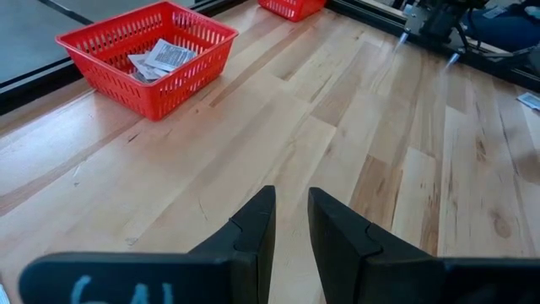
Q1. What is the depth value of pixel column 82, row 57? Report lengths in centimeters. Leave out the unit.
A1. 25.3

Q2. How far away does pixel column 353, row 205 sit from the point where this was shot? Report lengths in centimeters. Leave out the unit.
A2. 26.3

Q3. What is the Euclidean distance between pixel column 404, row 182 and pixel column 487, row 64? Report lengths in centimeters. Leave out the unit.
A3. 41.7

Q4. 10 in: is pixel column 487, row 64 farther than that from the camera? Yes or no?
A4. Yes.

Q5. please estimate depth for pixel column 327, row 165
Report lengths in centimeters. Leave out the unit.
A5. 29.1

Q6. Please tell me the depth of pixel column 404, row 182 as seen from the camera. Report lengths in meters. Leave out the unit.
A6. 0.296

